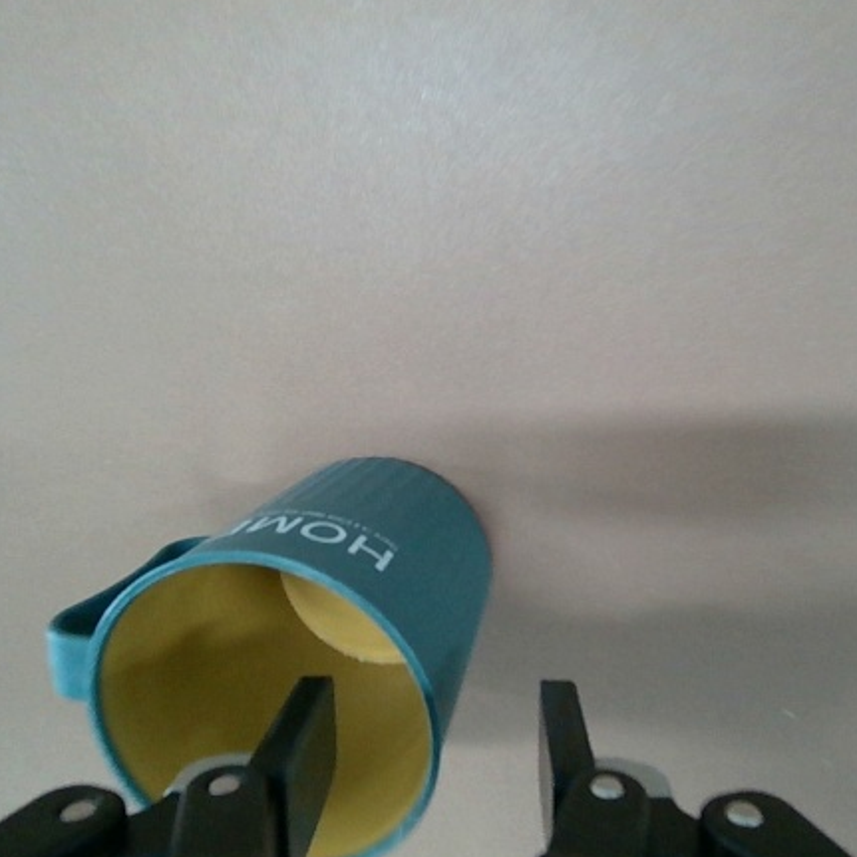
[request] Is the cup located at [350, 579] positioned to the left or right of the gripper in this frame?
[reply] Left
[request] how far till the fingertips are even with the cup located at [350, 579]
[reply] Around 6 mm
